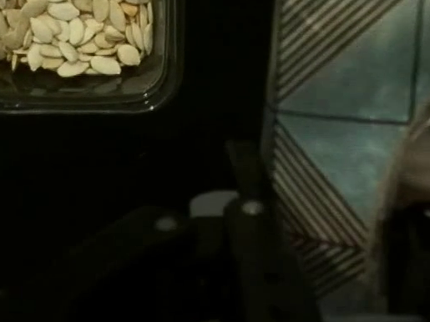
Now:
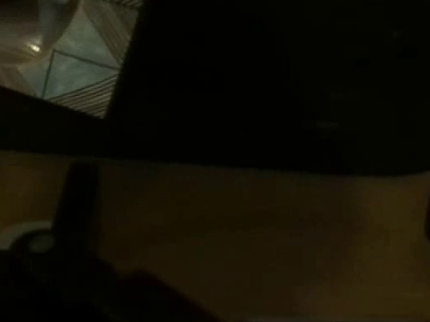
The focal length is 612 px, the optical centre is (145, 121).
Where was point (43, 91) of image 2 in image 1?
hidden
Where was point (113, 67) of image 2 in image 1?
hidden
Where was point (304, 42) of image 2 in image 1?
hidden
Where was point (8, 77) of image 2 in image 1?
hidden
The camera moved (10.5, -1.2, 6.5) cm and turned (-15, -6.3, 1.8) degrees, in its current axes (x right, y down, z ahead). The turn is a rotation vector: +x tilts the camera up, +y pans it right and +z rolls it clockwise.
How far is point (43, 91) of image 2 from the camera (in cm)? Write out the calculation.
Match in image 1: hidden, so can't triangulate
Estimated depth ≈ 25.8 cm
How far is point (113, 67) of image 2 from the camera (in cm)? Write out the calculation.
Match in image 1: hidden, so can't triangulate
Estimated depth ≈ 24.5 cm
